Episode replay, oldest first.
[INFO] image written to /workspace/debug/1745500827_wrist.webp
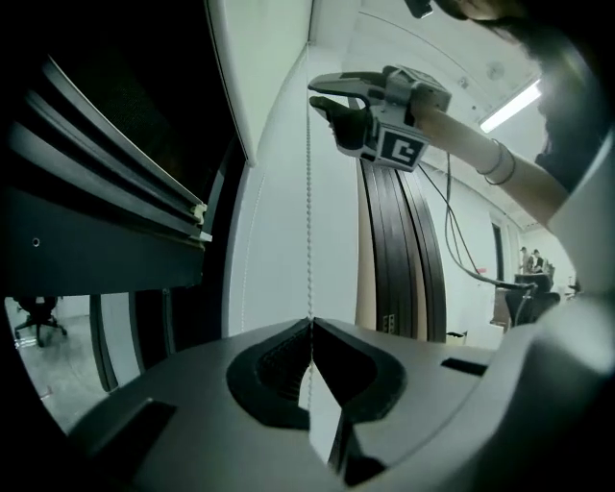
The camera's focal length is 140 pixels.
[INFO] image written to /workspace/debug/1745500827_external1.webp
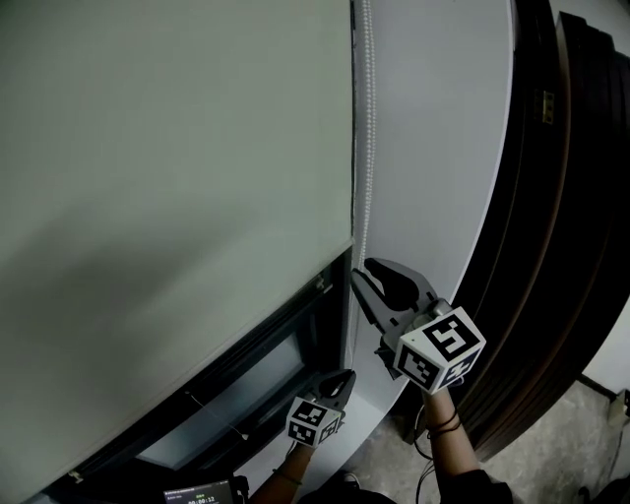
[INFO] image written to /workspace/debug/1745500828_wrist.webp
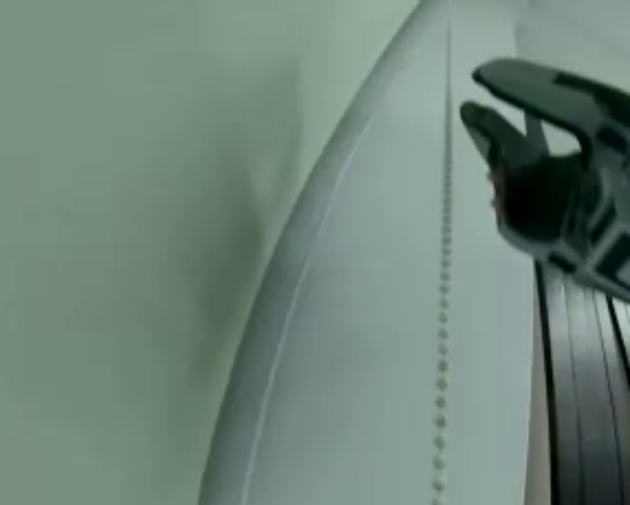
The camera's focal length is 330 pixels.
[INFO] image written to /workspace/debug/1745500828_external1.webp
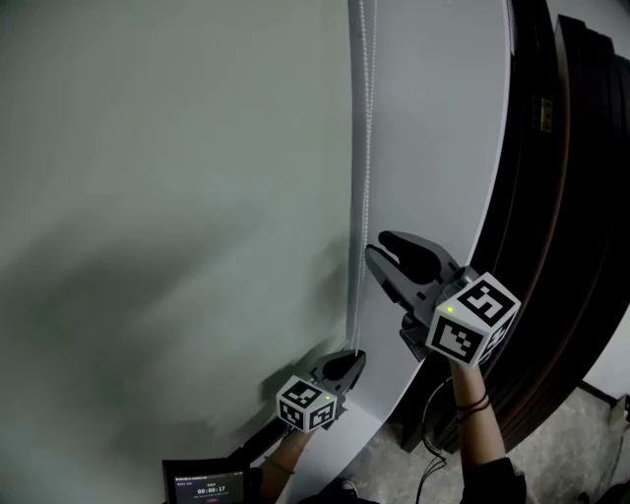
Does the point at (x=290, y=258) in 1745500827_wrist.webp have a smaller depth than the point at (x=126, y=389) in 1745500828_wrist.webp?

no

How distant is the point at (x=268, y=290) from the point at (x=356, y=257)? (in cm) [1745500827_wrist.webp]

18.4 centimeters

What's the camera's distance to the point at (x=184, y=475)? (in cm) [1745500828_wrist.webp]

19.1 centimeters

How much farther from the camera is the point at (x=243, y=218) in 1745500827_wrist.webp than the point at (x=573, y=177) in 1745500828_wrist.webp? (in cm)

7.2 centimeters

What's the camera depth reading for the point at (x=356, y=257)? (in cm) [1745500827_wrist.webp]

28.3 centimeters

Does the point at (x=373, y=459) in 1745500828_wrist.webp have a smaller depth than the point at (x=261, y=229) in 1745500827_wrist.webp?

yes

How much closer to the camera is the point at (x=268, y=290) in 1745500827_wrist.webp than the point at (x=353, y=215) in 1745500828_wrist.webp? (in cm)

7.1 centimeters

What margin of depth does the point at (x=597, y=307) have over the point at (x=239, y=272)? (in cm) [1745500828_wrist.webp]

18.3 centimeters

